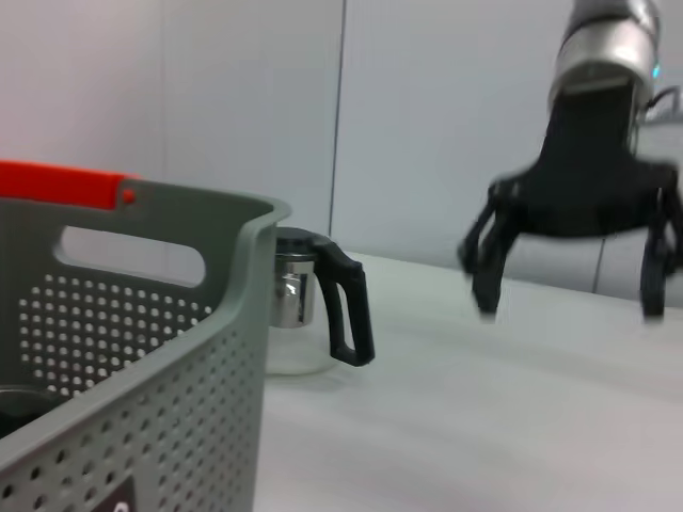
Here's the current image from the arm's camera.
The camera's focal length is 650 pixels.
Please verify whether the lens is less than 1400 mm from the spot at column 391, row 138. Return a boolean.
True
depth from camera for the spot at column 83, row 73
52.2 cm.
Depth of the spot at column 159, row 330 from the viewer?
41.0 cm.
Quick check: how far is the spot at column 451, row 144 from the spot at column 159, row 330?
58.7 cm.
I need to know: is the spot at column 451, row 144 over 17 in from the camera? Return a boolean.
True
